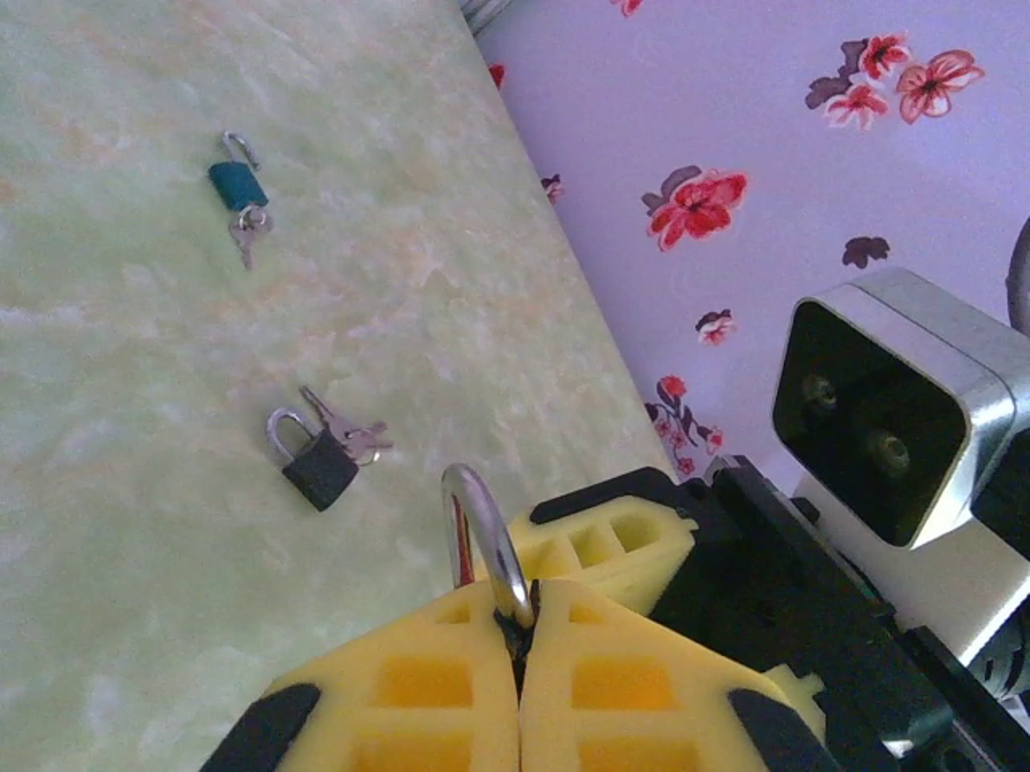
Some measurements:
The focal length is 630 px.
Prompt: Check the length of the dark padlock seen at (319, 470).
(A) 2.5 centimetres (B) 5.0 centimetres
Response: B

